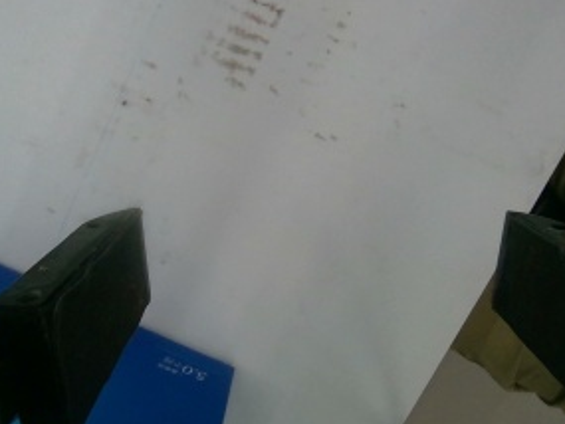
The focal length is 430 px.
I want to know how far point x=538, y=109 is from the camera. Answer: 0.304 meters
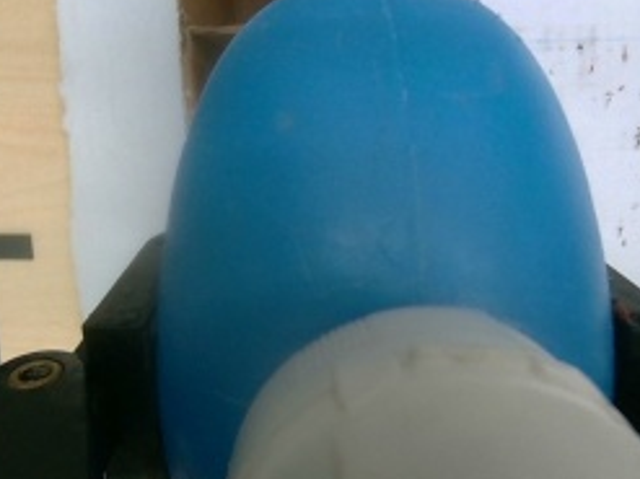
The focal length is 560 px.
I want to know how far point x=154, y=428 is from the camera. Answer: 0.076 meters
